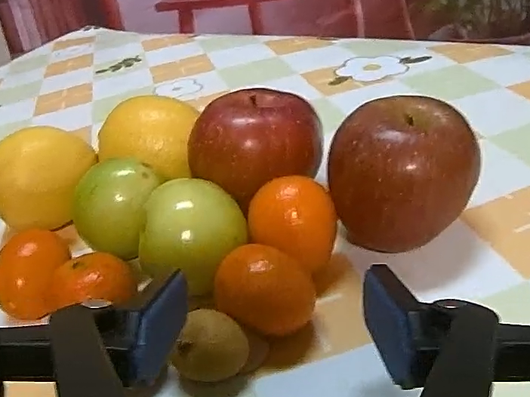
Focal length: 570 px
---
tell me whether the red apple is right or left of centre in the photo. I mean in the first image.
right

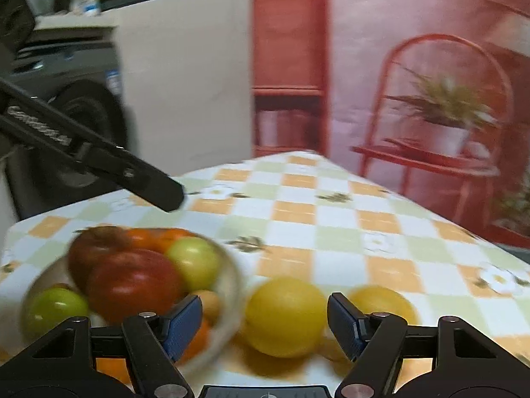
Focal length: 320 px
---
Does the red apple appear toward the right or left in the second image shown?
left

